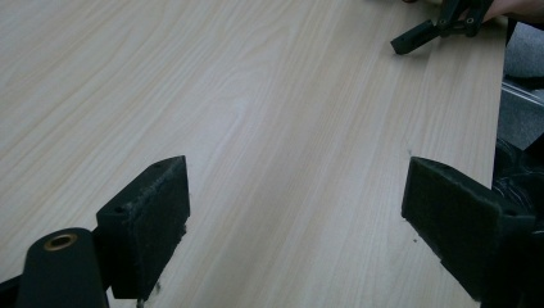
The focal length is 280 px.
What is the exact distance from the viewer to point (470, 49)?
0.320 metres

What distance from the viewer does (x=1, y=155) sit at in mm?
215

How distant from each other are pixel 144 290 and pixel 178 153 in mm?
170

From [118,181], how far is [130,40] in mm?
151

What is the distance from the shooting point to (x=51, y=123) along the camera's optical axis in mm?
230

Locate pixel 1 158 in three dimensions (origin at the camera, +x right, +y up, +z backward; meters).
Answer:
(-0.209, -0.003, -0.214)

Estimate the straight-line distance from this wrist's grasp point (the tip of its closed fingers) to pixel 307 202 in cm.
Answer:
11.5

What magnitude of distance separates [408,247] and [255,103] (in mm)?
175

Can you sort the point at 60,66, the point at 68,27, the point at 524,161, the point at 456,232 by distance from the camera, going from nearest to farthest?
the point at 456,232 → the point at 60,66 → the point at 68,27 → the point at 524,161

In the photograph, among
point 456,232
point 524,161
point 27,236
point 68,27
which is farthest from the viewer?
point 524,161

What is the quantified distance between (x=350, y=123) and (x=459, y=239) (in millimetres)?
194

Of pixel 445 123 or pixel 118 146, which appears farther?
pixel 445 123

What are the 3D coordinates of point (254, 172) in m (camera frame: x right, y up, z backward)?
(-0.014, -0.015, -0.229)

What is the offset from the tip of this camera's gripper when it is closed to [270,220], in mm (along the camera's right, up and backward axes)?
(-11, -43, -100)

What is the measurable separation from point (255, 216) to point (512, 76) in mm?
1544

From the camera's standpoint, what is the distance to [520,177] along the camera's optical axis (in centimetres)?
33.5

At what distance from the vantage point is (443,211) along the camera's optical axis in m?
0.080

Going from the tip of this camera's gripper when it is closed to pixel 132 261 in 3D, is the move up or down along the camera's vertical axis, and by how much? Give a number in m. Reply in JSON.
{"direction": "down", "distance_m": 0.018}

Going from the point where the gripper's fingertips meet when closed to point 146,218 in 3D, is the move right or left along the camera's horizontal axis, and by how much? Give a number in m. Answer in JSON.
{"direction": "left", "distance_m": 0.041}

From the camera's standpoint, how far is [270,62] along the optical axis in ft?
0.923

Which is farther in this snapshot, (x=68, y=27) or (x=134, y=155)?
(x=68, y=27)

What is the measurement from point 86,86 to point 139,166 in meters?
0.097

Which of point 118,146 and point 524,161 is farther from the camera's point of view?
point 524,161

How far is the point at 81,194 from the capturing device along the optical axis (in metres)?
0.207

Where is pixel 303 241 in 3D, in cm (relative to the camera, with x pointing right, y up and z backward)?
(2.4, -6.6, -21.0)

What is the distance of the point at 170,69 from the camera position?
265mm

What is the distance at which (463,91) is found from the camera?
29.1 centimetres
